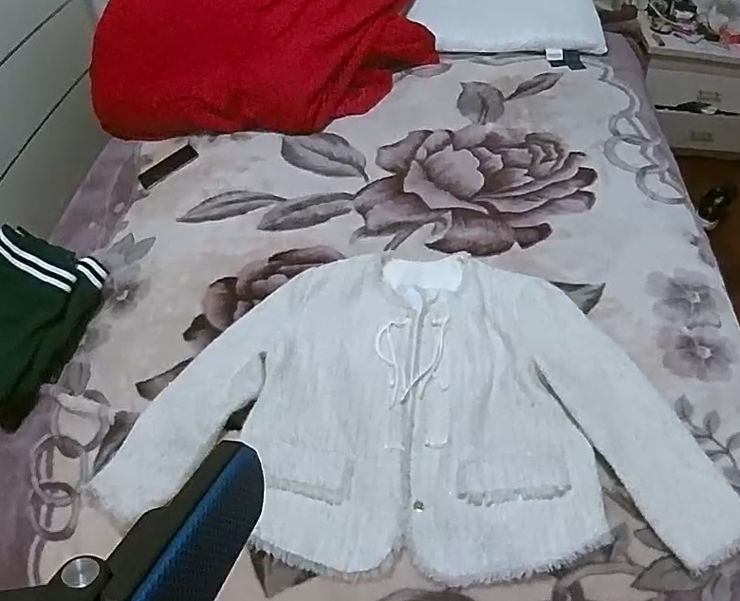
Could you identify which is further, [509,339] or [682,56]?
[682,56]

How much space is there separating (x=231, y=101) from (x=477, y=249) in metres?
0.686

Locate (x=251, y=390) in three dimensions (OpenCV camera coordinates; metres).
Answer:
(-0.175, 0.128, 0.829)

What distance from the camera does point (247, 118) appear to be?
1288 millimetres

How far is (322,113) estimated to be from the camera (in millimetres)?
1279

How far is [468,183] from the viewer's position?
113.0 cm

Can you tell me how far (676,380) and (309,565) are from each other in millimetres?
594

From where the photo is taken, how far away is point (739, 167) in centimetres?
168.3

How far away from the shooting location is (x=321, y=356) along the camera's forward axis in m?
0.868

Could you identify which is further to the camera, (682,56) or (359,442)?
(682,56)

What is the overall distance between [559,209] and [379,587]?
2.459 feet

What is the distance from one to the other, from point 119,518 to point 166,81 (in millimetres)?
1008

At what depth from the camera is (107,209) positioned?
1213 mm

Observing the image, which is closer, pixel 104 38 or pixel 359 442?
pixel 359 442

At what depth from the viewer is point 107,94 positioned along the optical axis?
1.358 metres

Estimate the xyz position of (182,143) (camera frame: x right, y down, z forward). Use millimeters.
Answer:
(-468, -365, 1326)

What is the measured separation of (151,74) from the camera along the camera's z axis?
1.308m
